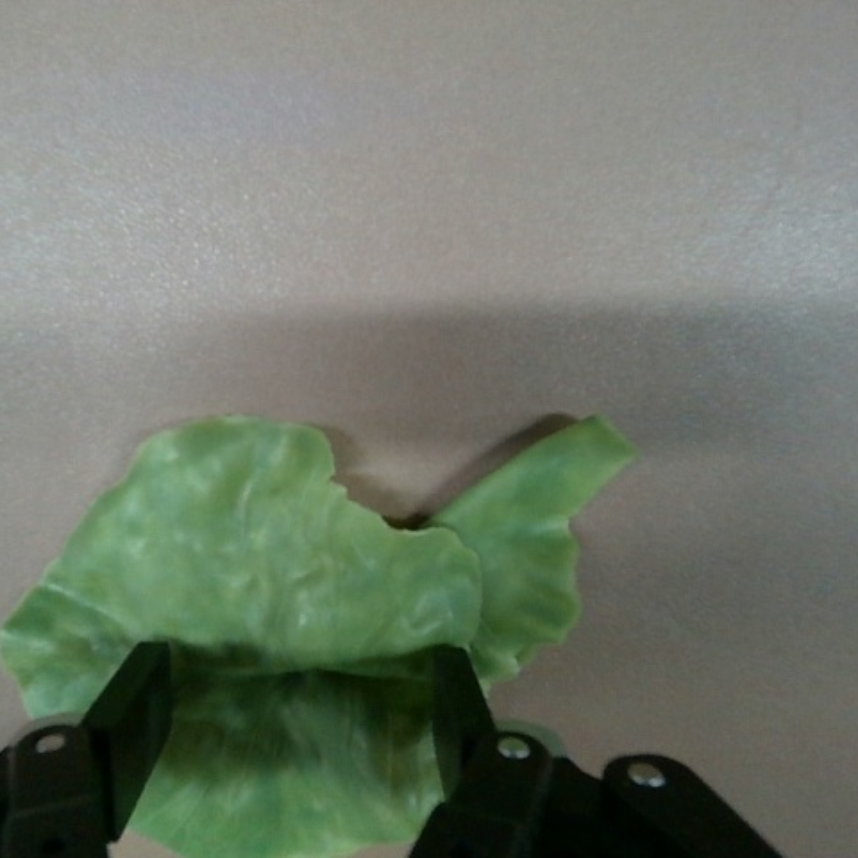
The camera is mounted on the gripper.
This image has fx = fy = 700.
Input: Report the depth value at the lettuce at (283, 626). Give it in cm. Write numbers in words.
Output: fourteen centimetres
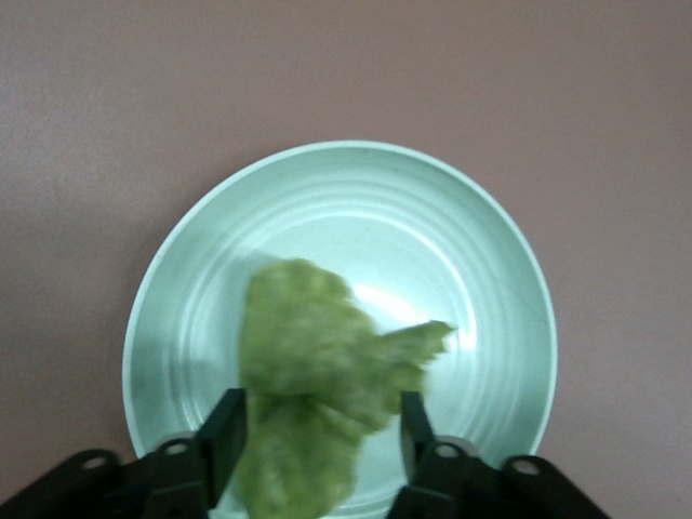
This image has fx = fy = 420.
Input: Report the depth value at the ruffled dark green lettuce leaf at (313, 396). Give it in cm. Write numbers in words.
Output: eighteen centimetres
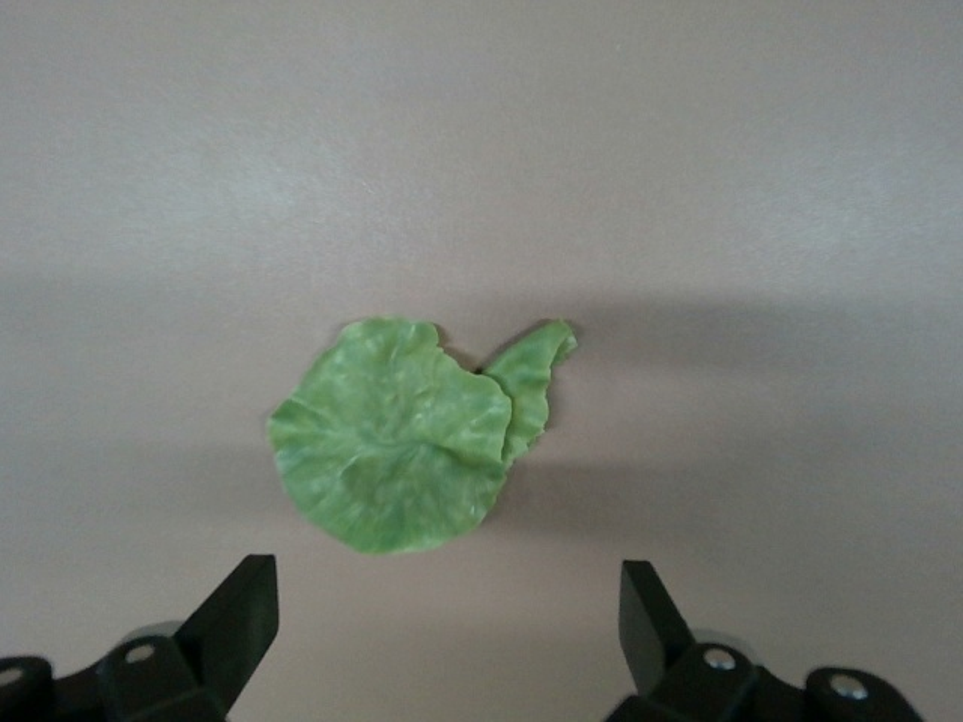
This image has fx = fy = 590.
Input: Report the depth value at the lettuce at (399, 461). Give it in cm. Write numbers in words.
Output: twenty-seven centimetres
